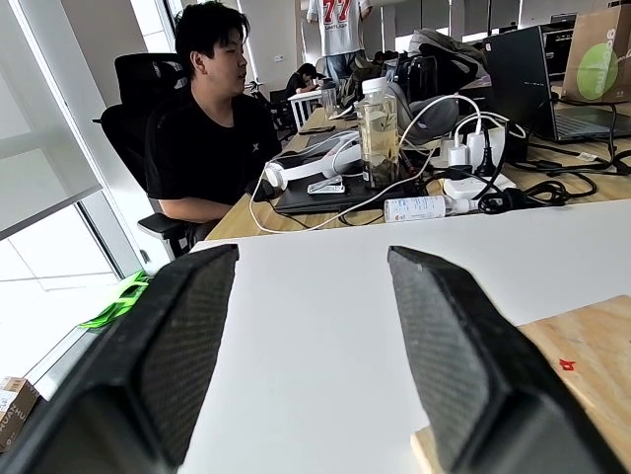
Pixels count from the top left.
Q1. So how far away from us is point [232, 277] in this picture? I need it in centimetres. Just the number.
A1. 9.6

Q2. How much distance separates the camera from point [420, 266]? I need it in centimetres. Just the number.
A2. 7.5

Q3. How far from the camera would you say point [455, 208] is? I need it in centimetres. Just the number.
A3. 47.3

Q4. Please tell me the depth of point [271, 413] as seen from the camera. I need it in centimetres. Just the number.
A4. 25.0

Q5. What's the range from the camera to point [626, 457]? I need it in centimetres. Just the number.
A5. 15.5

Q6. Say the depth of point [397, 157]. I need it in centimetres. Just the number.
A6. 54.4

